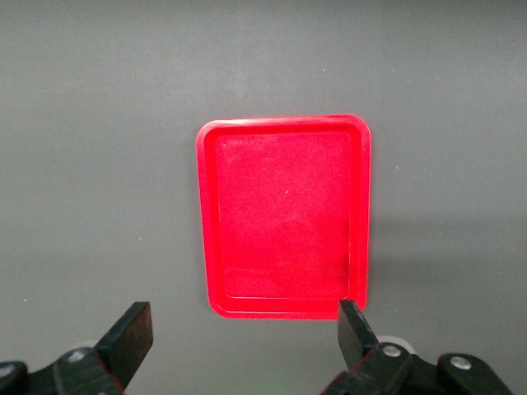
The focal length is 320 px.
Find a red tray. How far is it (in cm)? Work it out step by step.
Pixel: (207, 230)
Edges: (283, 118), (283, 318)
Apparent span = 318 − 118 = 200 px
Actual span ≈ 33.1 cm
Depth = focal length × actual span ÷ apparent span = 320 × 33.1 ÷ 200 = 53.0 cm
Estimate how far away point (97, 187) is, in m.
0.552
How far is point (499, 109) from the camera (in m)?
0.469
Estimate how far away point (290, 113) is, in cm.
49.9
